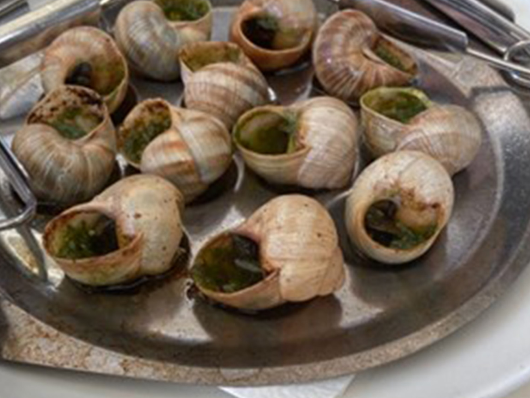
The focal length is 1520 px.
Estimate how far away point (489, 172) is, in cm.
48.1
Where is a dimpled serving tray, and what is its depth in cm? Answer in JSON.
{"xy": [171, 300], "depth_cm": 43.4}
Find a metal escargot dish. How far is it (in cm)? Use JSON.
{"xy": [237, 211], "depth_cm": 46.7}
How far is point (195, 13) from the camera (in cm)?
53.4
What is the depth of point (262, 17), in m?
0.521
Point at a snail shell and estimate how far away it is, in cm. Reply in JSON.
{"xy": [273, 257], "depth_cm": 42.0}
